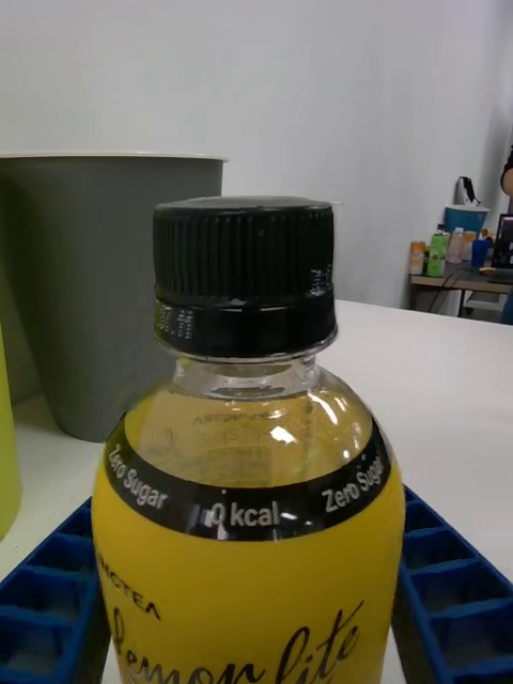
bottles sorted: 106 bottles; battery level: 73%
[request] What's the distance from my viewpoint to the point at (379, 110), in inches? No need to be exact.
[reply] 43 inches
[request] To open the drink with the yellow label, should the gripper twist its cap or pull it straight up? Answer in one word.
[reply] Twist
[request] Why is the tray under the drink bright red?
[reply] The tray under the drink is actually blue, not red.
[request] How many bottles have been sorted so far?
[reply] So far, 106 bottles have been sorted.
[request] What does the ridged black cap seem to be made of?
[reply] It seems to be made of plastic.
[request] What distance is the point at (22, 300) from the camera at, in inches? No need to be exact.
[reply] 13 inches
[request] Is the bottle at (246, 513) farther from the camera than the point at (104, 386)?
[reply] No
